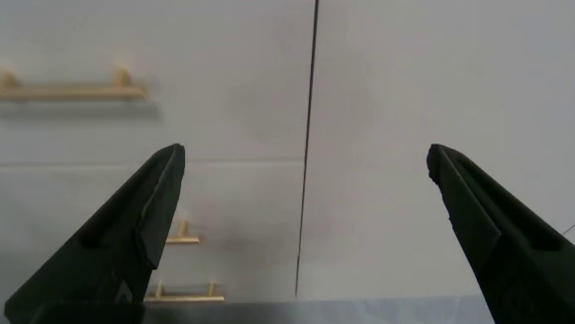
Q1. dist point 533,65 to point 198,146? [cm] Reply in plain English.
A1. Around 30.4 cm.

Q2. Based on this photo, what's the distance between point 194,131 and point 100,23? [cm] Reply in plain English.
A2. Straight line: 11.6 cm.

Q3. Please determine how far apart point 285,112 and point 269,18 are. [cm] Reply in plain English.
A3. Just about 8.9 cm.

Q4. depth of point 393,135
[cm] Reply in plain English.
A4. Somewhere near 32.3 cm.

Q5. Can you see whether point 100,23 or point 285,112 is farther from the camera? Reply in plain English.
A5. Farther: point 285,112

